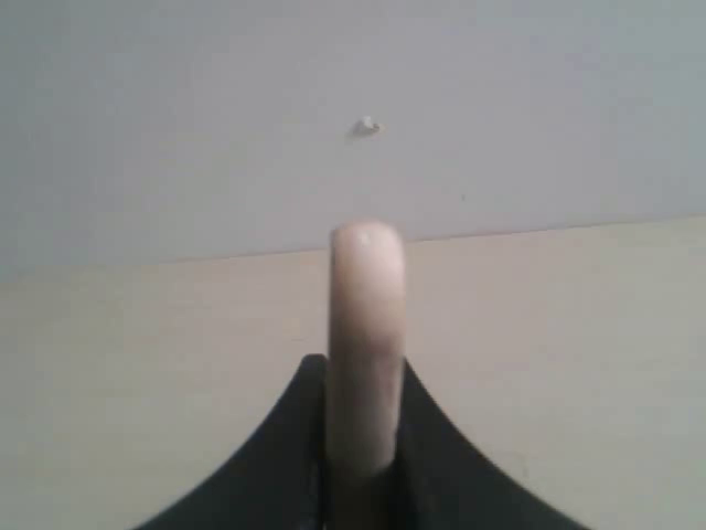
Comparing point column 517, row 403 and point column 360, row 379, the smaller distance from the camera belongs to point column 360, row 379.
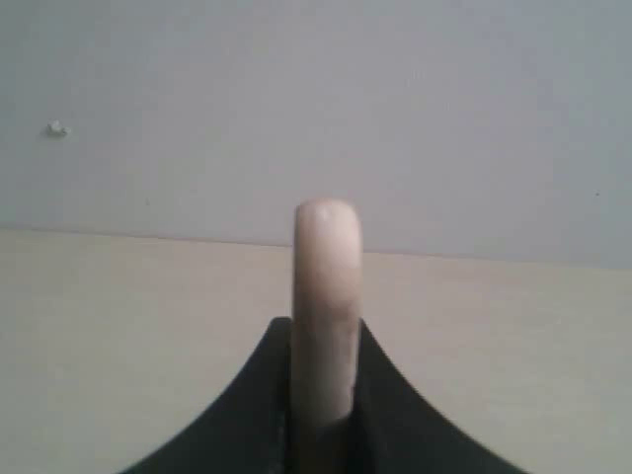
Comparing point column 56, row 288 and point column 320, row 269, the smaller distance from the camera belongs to point column 320, row 269.
